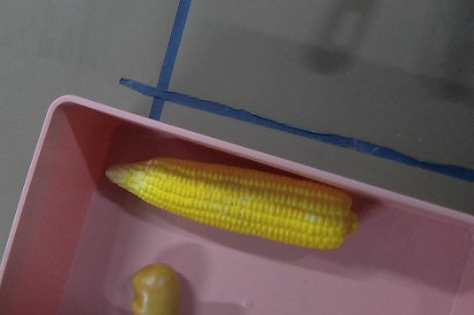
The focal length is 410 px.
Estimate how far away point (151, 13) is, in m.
0.351
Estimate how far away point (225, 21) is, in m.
0.342
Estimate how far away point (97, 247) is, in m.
0.348
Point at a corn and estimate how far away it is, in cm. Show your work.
Pixel: (301, 212)
Edge pixels: (106, 174), (357, 223)
Span in pixels = √((357 - 106)² + (223 - 174)²) = 256 px
Actual span ≈ 18.9 cm
Distance from the camera = focal length · actual span / span in pixels = 410 · 18.9 / 256 = 30.3 cm
